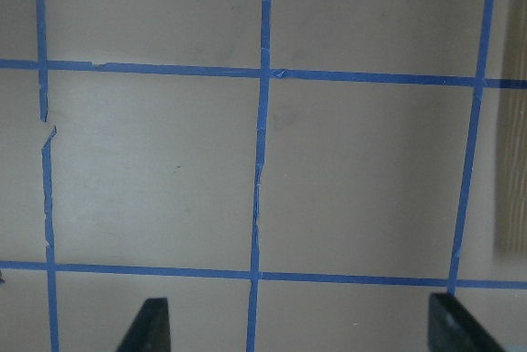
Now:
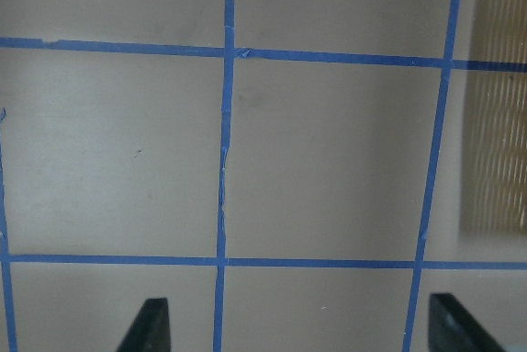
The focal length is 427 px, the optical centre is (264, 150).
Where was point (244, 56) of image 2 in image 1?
[279, 76]
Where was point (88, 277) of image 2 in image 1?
[128, 287]
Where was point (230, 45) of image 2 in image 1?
[266, 66]
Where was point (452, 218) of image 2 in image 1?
[486, 236]
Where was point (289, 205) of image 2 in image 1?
[322, 221]
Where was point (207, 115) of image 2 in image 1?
[242, 133]
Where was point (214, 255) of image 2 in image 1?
[248, 269]
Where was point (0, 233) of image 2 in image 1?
[47, 244]
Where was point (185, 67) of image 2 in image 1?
[223, 87]
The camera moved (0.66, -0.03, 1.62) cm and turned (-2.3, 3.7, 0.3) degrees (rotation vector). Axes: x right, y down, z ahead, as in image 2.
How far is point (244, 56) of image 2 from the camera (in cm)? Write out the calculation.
In image 1: (279, 76)
Lens distortion: small
With the camera's turn undone = (279, 76) rotated by (2.3, -3.7, -0.3) degrees = (251, 58)
Parallax in x = 251 - 244 = 7 px, too small to triangulate
Estimated depth ~ 45.1 cm
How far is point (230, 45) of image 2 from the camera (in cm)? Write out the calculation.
In image 1: (266, 66)
Lens distortion: small
With the camera's turn undone = (266, 66) rotated by (2.3, -3.7, -0.3) degrees = (238, 48)
Parallax in x = 238 - 230 = 8 px, too small to triangulate
Estimated depth ~ 44.8 cm
